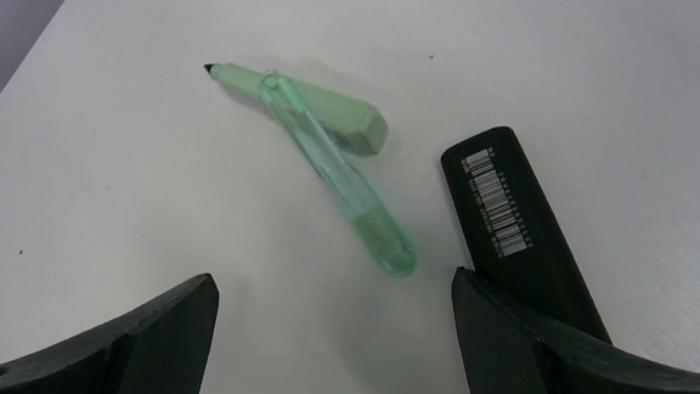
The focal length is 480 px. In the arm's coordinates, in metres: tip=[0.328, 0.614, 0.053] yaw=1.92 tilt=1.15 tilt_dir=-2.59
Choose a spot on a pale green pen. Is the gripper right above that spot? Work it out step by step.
Pale green pen: pixel (350, 119)
Spot straight below the gripper: (355, 287)
Gap right in the picture ≈ 0.007 m
Gap up in the picture ≈ 0.053 m
Picture right, in the arm's axes = (cos(yaw), sin(yaw)) = (cos(1.92), sin(1.92)) = (-0.342, 0.940)
Picture up, in the arm's axes = (-sin(yaw), cos(yaw)) = (-0.940, -0.342)
Move = gap right × picture right + gap up × picture up = 0.007 × (-0.342, 0.940) + 0.053 × (-0.940, -0.342) = (-0.052, -0.012) m
Goal = tip + move = (0.328, 0.614) + (-0.052, -0.012) = (0.276, 0.602) m
Length of the move = √((-0.052)² + (-0.012)²) = 0.053 m
Lined up (within 0.02 m)? 0.053 ≥ 0.02, so no
